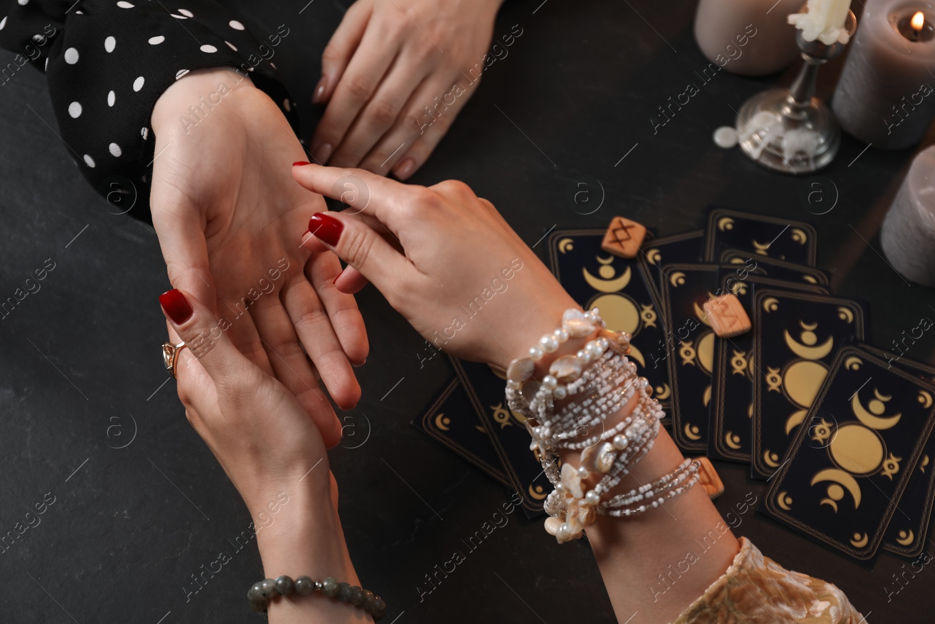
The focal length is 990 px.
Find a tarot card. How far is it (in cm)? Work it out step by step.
Pixel: (616, 299)
Endpoints: (568, 231), (668, 420)
Size in the image = √((668 - 568)² + (420 - 231)²) = 214 px
Real size ≈ 11.7 cm
Depth = focal length × real size / size in the image = 990 × 11.7 / 214 = 54.1 cm
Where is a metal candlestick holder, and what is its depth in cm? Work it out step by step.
Pixel: (794, 116)
Endpoints: (769, 168), (848, 11)
Size in the image = √((848 - 769)² + (168 - 11)²) = 176 px
Real size ≈ 10.2 cm
Depth = focal length × real size / size in the image = 990 × 10.2 / 176 = 57.4 cm
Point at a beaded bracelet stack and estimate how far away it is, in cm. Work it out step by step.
Pixel: (587, 412)
Endpoints: (562, 316), (618, 516)
Size in the image = √((618 - 562)² + (516 - 316)²) = 208 px
Real size ≈ 9.0 cm
Depth = focal length × real size / size in the image = 990 × 9.0 / 208 = 42.8 cm
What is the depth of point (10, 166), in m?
0.575
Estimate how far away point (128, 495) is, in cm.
50.0
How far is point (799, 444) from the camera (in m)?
0.505
